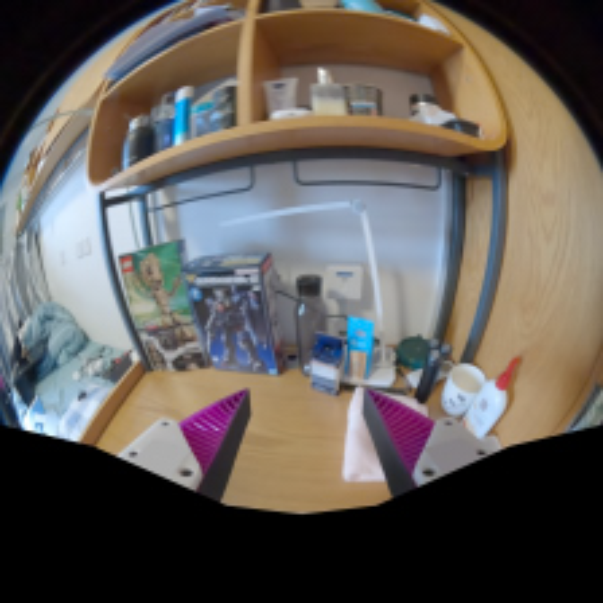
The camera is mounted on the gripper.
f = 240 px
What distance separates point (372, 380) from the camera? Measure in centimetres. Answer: around 52.7 cm
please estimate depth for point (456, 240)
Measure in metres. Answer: around 0.490 m
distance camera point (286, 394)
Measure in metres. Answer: around 0.535 m
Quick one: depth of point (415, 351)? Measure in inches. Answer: around 22.9 in
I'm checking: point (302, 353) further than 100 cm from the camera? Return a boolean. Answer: false
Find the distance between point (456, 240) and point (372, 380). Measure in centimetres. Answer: around 41.1 cm
